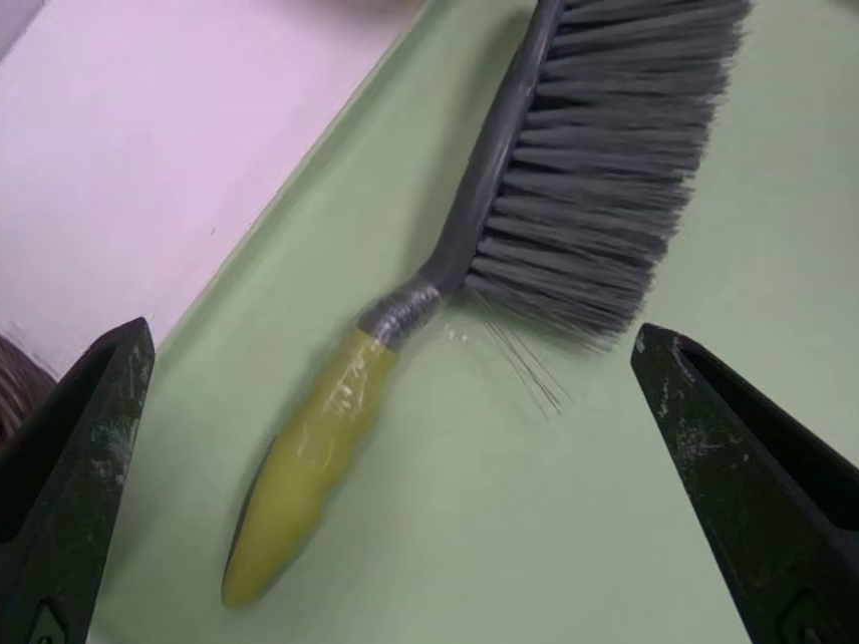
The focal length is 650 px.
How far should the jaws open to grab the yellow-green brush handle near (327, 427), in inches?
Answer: Probably around 1.1 in.
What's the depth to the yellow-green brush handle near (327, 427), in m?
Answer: 0.233 m, roughly.
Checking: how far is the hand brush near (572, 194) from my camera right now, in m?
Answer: 0.215 m, roughly.
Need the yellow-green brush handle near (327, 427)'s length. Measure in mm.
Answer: Around 113 mm, longest side.
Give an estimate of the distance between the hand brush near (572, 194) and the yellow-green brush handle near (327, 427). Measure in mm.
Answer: The distance is about 116 mm.
